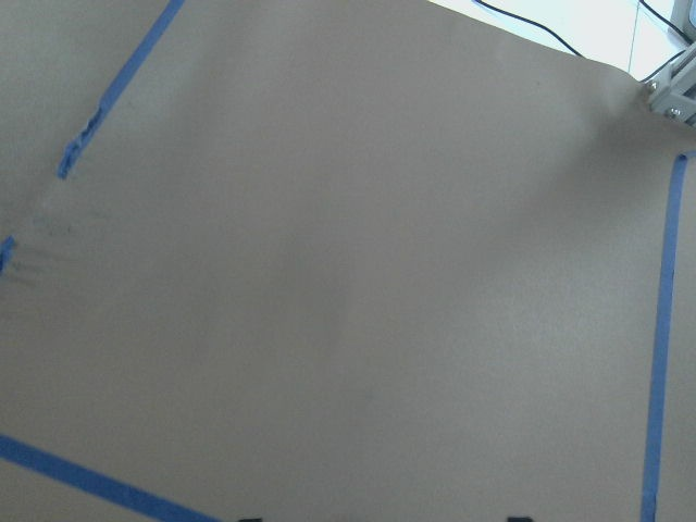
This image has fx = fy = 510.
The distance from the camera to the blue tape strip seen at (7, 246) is 292 millimeters.
